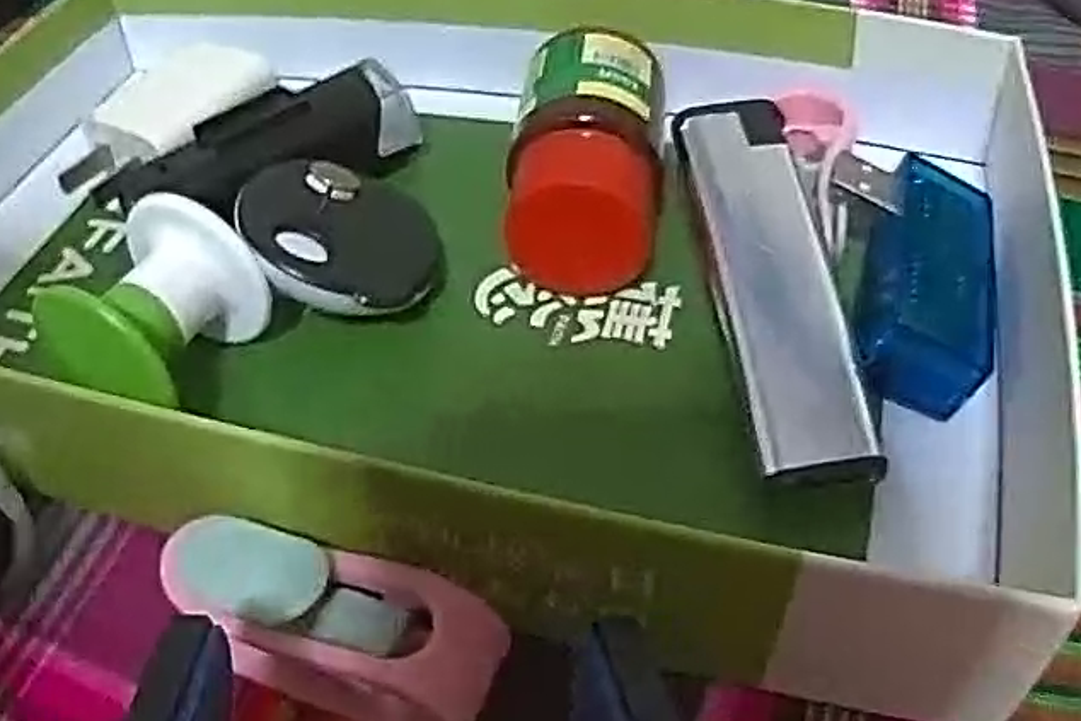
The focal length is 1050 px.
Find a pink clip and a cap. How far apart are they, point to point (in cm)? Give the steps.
Pink clip: pixel (421, 696), depth: about 13.4 cm
Cap: pixel (583, 188), depth: about 17.9 cm
Gap in the image plane: about 8.1 cm
Depth gap = 17.9 - 13.4 = 4.5 cm
Straight-line distance = sqrt(gap in the image plane^2 + depth gap^2) = sqrt(8.1^2 + 4.5^2) = 9.3 cm
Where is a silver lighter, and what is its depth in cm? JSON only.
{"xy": [763, 249], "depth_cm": 17.3}
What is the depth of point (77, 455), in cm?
16.6
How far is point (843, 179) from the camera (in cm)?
18.2
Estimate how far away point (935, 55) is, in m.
0.200
